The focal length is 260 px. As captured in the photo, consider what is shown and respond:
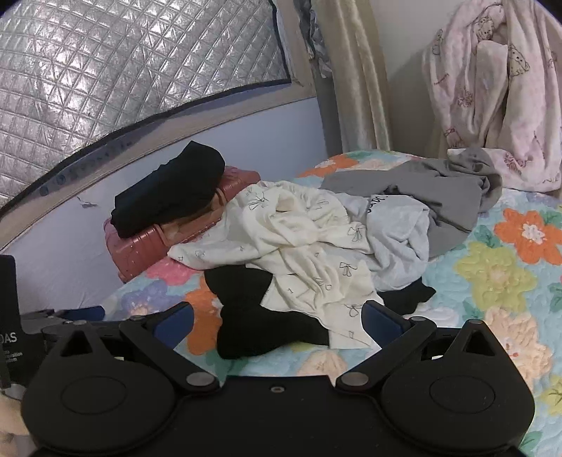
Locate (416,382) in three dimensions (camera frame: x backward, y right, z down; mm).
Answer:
(-50, 34, 34)

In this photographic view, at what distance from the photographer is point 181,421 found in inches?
1.65

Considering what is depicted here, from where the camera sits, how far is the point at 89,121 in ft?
1.693

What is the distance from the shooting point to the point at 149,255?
0.525 meters

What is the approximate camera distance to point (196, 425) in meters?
0.041

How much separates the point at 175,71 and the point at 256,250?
0.693 meters

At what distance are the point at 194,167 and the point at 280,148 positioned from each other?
0.534 meters

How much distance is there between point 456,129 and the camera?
2.132ft

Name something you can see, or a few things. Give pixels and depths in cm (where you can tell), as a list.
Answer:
- pale white garment (397, 225): 36.5 cm
- pink blanket (492, 88)
- black garment (253, 312): 33.6 cm
- grey garment (438, 190): 41.9 cm
- suitcase (140, 249): 51.0 cm
- cream bow-print garment (295, 239): 34.3 cm

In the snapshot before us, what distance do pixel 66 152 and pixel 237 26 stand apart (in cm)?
71.0

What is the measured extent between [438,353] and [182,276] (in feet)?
1.419

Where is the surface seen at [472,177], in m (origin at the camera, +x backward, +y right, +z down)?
(-0.436, 0.425, -0.144)

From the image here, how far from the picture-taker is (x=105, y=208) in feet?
2.232

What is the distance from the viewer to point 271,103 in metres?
0.922

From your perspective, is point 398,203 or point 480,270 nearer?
point 480,270

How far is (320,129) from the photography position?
1137 millimetres

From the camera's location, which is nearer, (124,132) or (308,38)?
(124,132)

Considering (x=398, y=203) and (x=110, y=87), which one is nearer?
(x=398, y=203)
